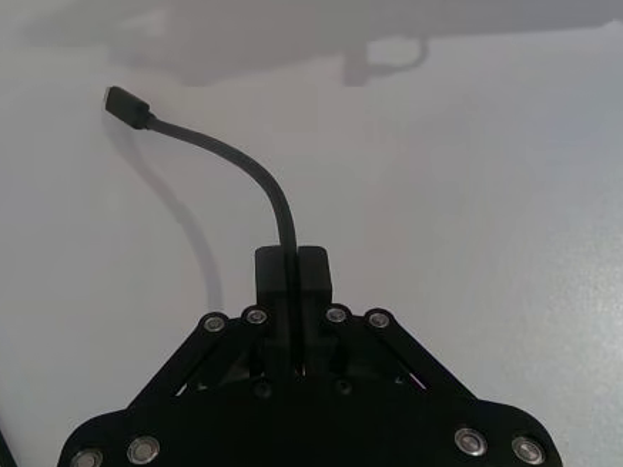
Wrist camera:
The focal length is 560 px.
How far from the camera would you say the spot at (32, 170) is in cm? Answer in JSON.
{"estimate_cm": 25.9}

What's the z-distance of the spot at (603, 145) from the camera in cm? Answer in JSON.
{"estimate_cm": 24.7}

Find the distance between the spot at (33, 151) and the camera. Use cm. Answer in JSON.
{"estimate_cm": 26.3}

Which one is more distant from the lens: the spot at (180, 53) or the spot at (578, 245)? Answer in JSON.
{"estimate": "spot at (180, 53)"}

Estimate the camera's range to the spot at (354, 205). Use cm. Answer in JSON.
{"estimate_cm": 24.0}

What depth would a depth sensor at the camera report for the spot at (347, 227) in cm? Answer in JSON.
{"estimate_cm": 23.6}

